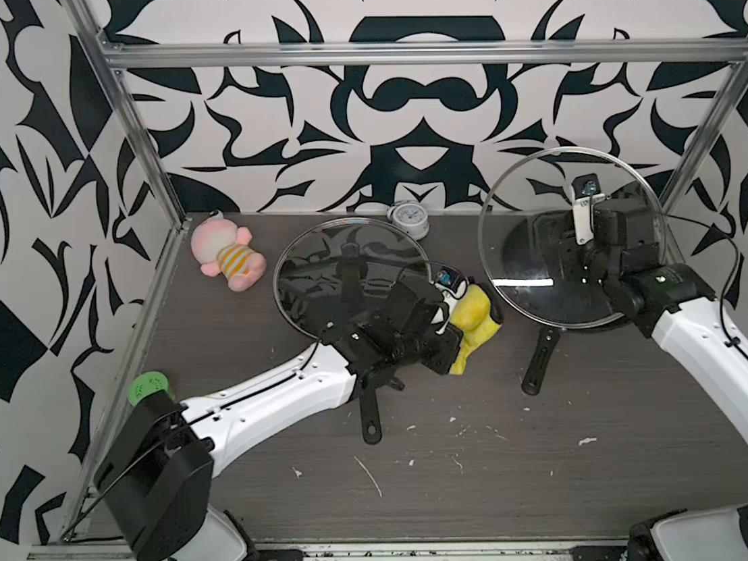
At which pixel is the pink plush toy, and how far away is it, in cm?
(223, 248), 108.0 cm
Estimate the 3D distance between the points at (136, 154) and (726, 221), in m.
1.240
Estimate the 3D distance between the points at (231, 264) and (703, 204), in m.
1.028
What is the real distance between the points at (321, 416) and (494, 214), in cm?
82.7
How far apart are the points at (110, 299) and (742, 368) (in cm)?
103.5
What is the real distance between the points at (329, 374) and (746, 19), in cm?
97.8
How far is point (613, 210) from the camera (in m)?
0.605
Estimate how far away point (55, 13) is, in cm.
86.5
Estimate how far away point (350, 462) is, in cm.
86.7
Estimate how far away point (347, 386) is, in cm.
55.6
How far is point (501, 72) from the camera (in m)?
1.006
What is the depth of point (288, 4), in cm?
89.1
